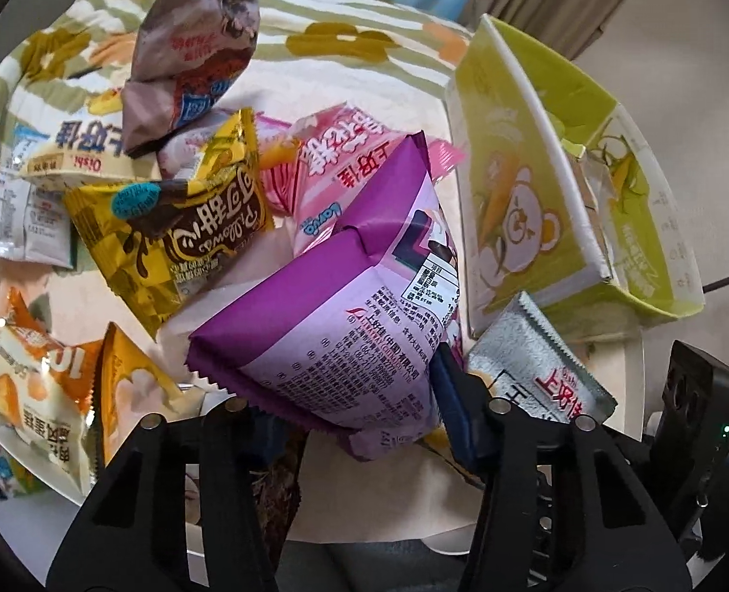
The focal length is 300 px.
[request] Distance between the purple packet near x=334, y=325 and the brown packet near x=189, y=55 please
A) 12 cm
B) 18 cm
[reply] B
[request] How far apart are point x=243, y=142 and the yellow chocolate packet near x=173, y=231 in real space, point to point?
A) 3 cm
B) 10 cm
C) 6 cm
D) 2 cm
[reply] C
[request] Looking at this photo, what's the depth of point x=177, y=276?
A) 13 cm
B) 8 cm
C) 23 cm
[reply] A
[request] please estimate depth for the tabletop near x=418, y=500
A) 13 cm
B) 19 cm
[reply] B
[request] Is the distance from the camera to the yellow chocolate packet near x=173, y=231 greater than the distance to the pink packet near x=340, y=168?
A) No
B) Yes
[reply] A
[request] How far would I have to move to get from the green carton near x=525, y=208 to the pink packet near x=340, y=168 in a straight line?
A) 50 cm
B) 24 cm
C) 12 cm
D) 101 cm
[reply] C
